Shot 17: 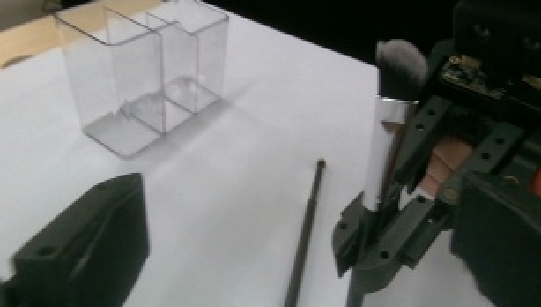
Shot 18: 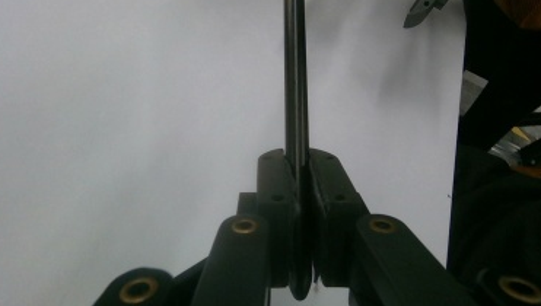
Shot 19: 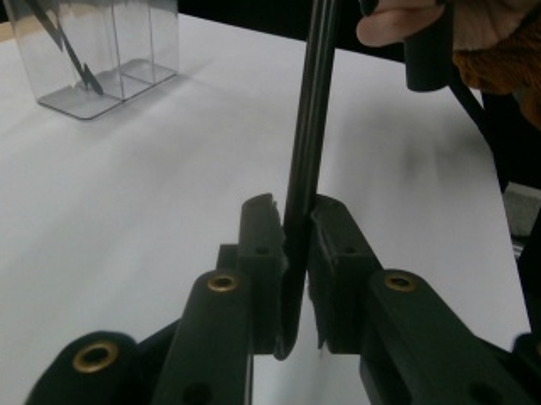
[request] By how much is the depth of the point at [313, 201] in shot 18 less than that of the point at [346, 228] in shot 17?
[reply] 6.1 centimeters
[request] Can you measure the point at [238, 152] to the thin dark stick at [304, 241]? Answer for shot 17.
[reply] About 10.3 centimeters
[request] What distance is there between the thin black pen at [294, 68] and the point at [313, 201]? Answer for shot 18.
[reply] About 4.5 centimeters
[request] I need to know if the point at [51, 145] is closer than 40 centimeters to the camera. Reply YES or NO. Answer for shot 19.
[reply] YES
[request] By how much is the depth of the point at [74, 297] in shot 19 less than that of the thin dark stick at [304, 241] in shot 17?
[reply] 10.2 centimeters
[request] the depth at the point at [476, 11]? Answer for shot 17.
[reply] About 15.2 centimeters
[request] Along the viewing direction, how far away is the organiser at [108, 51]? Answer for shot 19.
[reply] About 27.4 centimeters
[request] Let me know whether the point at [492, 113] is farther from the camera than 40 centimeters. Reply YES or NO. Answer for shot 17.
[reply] NO
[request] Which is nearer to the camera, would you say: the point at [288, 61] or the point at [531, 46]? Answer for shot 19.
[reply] The point at [531, 46]
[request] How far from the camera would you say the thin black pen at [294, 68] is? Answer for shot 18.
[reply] About 10.6 centimeters
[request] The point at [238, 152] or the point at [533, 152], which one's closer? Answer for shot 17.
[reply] The point at [533, 152]
